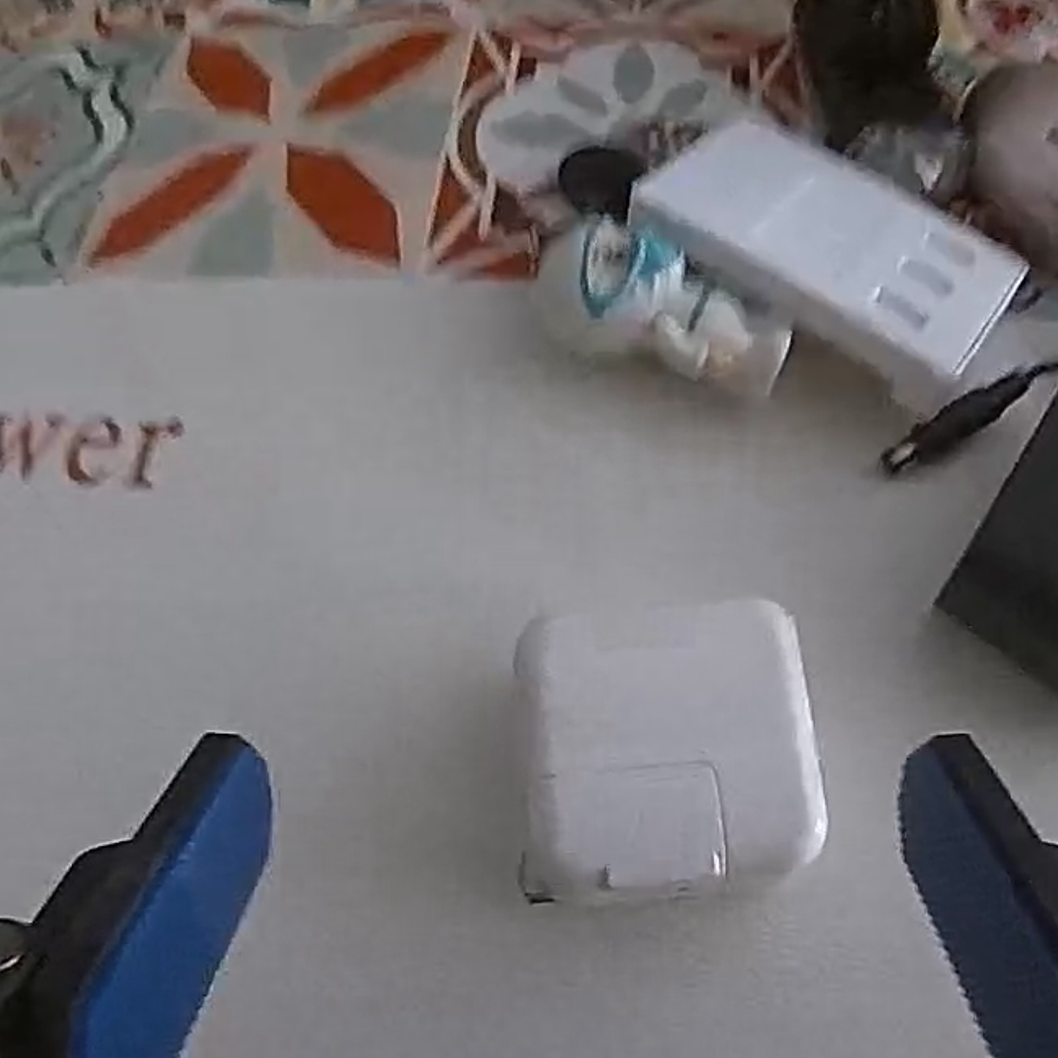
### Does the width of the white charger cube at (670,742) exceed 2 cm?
yep

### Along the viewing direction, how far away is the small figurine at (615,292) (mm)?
roughly 184 mm

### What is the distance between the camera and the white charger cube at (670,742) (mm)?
roughly 140 mm

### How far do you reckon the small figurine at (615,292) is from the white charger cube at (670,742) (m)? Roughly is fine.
roughly 0.09 m

